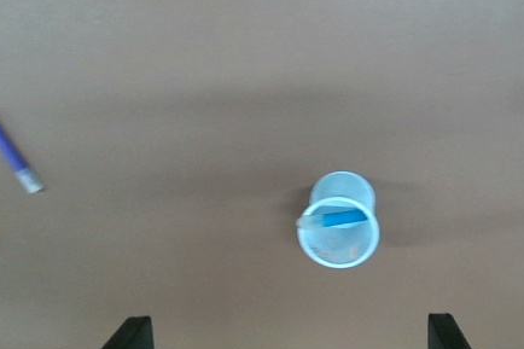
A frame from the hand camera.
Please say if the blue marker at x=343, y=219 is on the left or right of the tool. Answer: Right, I think.
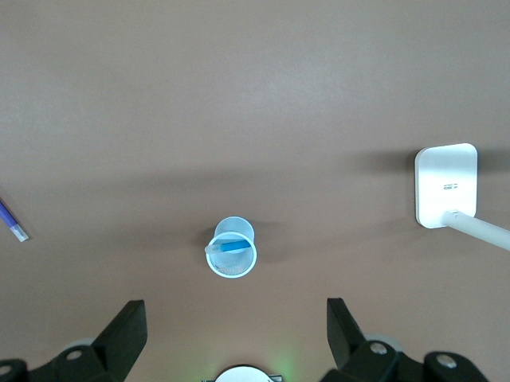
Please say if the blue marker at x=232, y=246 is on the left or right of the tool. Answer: Left, I think.
